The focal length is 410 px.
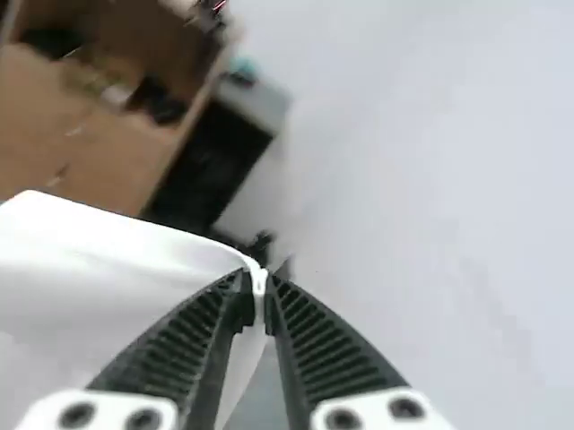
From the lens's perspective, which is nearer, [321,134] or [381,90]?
[381,90]

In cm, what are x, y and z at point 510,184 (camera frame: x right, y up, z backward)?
(36.4, 3.9, -65.1)

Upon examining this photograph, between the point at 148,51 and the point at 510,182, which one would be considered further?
the point at 148,51

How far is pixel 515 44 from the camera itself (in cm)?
75.0

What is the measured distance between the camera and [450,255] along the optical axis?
0.71 metres

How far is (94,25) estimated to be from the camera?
108.1cm

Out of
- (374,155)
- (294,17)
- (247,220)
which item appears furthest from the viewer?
(247,220)

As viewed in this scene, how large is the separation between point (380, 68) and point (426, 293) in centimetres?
67.0

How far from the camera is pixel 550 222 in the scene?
573 mm

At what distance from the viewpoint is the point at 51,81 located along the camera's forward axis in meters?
0.95

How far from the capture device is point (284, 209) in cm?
140.9

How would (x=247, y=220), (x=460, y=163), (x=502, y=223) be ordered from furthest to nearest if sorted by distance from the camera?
(x=247, y=220) > (x=460, y=163) > (x=502, y=223)

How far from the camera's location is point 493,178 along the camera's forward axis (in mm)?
684

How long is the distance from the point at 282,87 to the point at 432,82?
67.6 cm

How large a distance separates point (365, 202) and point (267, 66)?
2.034 feet

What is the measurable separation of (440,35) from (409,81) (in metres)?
0.12

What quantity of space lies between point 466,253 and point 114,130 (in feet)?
2.75

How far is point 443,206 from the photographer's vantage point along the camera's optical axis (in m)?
0.76

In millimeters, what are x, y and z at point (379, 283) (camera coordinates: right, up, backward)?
(205, -156, -857)

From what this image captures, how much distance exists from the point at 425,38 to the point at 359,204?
0.44 m

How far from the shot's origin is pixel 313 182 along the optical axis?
4.167 ft

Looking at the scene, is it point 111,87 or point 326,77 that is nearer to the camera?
point 111,87

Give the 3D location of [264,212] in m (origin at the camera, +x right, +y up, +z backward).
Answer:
(-0.066, -0.012, -1.479)
